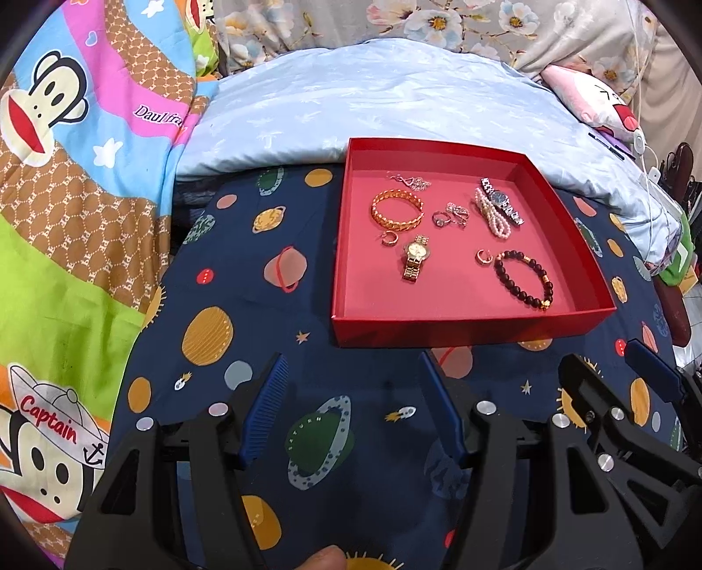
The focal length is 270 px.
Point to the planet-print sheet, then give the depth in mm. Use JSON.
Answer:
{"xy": [263, 316], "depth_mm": 218}

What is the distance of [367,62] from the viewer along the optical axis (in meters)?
0.619

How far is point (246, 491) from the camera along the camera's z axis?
0.139m

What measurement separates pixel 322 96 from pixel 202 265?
389 millimetres

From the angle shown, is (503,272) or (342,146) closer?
(503,272)

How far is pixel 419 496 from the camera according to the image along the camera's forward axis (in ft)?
0.444

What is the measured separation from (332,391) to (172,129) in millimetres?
483

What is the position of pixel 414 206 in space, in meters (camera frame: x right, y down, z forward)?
(0.070, -0.086, 0.284)

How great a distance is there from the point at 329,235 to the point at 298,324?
9.9 cm

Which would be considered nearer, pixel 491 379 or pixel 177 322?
pixel 491 379

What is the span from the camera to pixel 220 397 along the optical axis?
0.179 meters

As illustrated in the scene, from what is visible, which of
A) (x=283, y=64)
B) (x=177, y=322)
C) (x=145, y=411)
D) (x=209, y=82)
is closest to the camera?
(x=145, y=411)

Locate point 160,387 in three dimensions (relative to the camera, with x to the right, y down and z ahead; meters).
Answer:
(-0.166, 0.090, 0.180)

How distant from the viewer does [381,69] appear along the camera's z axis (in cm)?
55.7

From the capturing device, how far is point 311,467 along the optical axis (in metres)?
0.151

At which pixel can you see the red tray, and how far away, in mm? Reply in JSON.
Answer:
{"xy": [465, 325], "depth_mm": 161}

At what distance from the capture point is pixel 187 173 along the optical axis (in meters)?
0.318

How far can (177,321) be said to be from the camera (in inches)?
8.57

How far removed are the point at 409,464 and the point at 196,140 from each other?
1.675 ft
